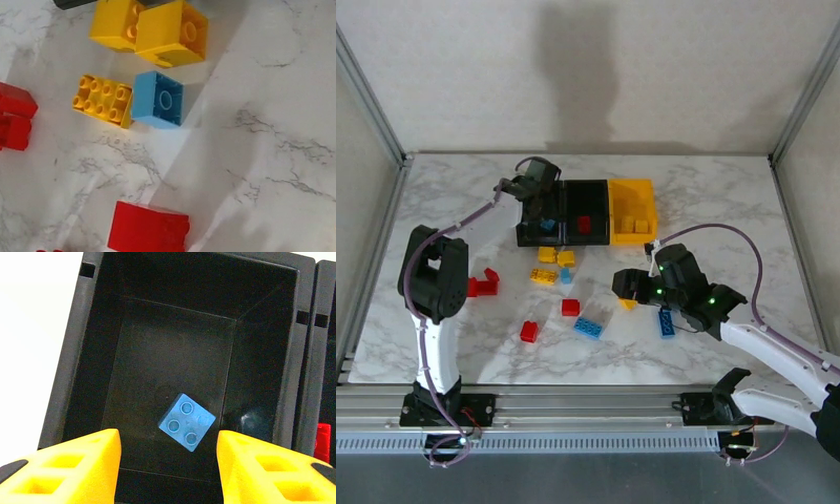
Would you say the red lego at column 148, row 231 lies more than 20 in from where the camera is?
Nope.
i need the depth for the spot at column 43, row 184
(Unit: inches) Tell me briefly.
About 14.5 in from the camera.
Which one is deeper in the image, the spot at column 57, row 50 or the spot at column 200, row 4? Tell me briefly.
the spot at column 57, row 50
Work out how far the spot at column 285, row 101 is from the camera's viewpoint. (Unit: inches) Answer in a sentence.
I'd say 9.4 in.
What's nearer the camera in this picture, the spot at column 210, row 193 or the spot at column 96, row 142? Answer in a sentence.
It looks like the spot at column 210, row 193 is nearer.
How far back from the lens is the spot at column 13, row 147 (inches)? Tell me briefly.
15.1 in or so.
